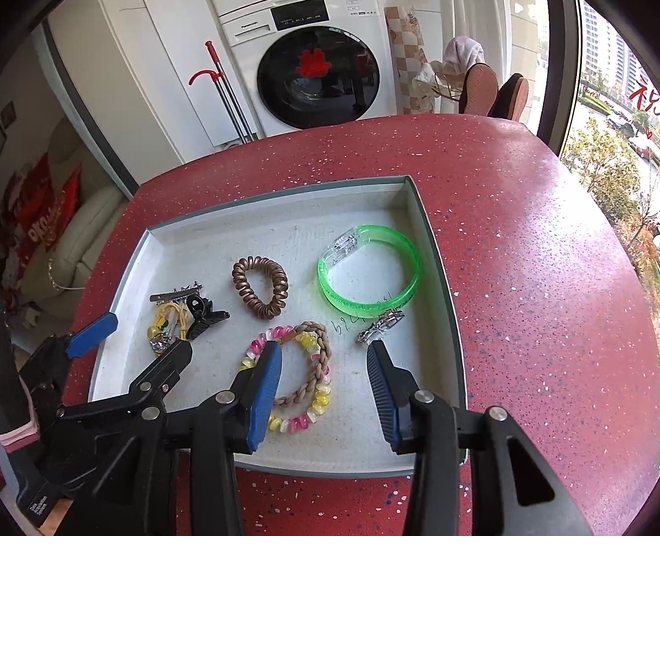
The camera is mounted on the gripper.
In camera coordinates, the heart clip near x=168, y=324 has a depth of 19.8 cm.
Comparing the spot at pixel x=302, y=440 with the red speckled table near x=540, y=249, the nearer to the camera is the spot at pixel x=302, y=440.
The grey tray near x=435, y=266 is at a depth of 15.5 cm.
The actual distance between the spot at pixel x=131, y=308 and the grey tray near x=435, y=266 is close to 28.6 cm.
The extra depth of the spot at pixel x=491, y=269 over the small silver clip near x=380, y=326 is 2.3 cm.
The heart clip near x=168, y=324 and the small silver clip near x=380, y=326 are 18.3 cm apart.
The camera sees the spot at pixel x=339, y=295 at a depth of 18.5 cm.
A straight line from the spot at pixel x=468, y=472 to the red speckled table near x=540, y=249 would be 19.2 cm long.
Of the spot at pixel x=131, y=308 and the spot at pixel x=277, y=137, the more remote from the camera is the spot at pixel x=277, y=137.
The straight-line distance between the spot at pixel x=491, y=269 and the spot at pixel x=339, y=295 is 12.5 cm.
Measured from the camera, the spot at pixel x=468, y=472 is 10.2 cm away.
